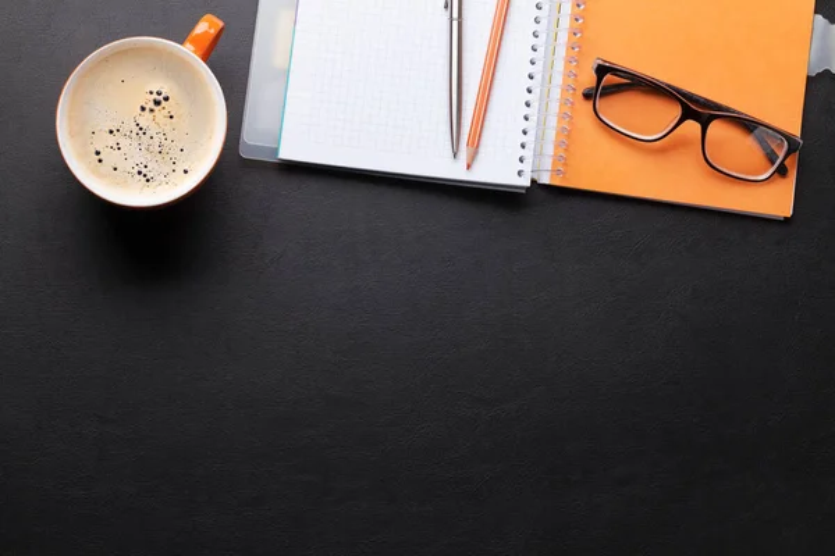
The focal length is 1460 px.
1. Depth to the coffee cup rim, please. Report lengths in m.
0.842 metres.
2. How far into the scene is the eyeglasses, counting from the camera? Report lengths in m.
0.884 metres.
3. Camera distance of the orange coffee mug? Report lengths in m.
0.849 metres.
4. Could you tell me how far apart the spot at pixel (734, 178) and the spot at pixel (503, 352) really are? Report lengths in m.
0.176 metres.
